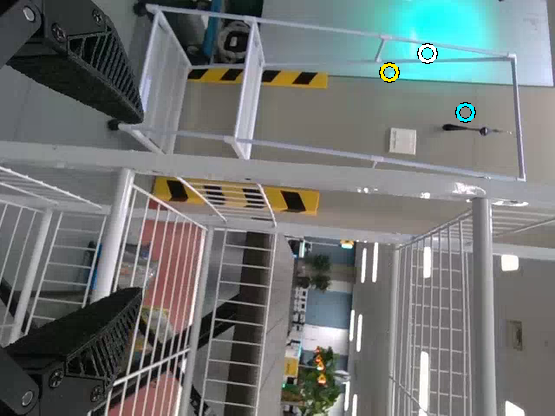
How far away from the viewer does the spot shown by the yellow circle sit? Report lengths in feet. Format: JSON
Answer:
{"value_ft": 5}
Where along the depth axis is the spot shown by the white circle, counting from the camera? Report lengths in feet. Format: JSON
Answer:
{"value_ft": 5}
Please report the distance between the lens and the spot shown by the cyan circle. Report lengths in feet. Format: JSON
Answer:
{"value_ft": 5}
